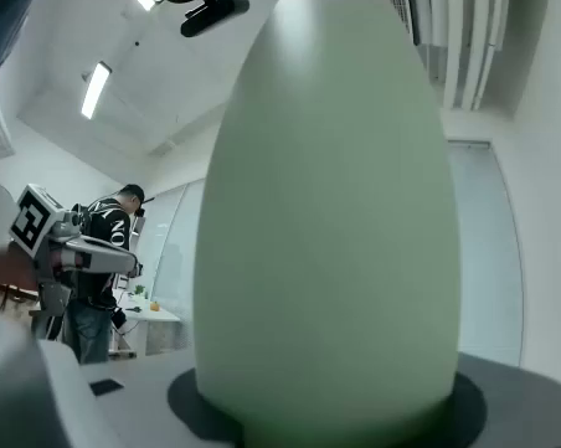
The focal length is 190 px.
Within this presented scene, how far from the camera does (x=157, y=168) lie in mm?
3807

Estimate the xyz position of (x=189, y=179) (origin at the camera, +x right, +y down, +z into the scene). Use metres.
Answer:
(-1.269, -0.619, 2.569)

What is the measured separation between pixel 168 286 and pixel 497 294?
2.630 meters

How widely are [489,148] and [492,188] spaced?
0.401 meters

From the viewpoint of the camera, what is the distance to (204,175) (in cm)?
237.4

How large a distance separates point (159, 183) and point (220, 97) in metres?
1.826

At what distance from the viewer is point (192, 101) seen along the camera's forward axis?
2.554 meters

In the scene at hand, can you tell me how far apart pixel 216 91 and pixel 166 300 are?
265.9 centimetres

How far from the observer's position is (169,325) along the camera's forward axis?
5.230 feet

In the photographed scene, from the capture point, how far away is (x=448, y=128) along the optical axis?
1.050 m

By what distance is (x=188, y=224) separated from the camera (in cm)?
207.4

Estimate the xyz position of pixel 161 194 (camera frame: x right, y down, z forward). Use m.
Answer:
(-1.937, -0.497, 2.947)

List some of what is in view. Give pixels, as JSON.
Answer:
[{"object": "board", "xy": [324, 199]}]

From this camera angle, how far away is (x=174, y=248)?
6.646 ft

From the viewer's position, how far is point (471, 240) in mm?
695
